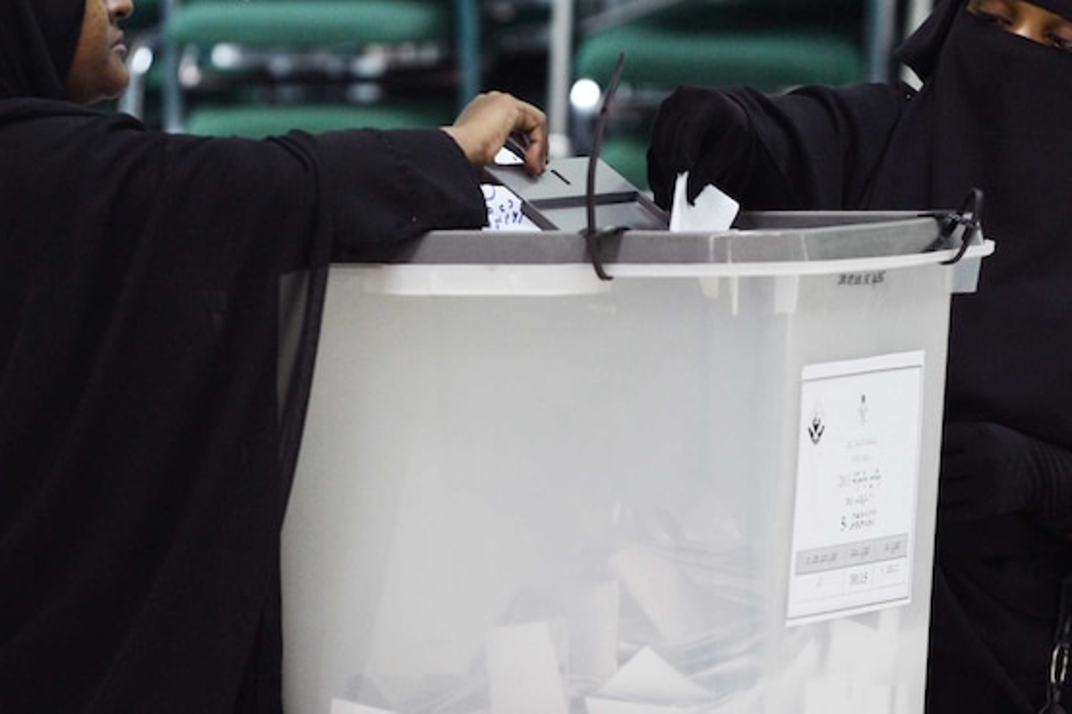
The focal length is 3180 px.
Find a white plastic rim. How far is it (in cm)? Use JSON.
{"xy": [593, 281], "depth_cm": 333.0}
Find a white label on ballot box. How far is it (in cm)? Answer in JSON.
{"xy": [856, 486], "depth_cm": 342.4}
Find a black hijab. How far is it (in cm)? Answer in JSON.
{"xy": [1051, 169], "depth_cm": 402.0}
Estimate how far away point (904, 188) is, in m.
4.048
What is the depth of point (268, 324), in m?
3.386
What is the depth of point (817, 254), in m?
3.350
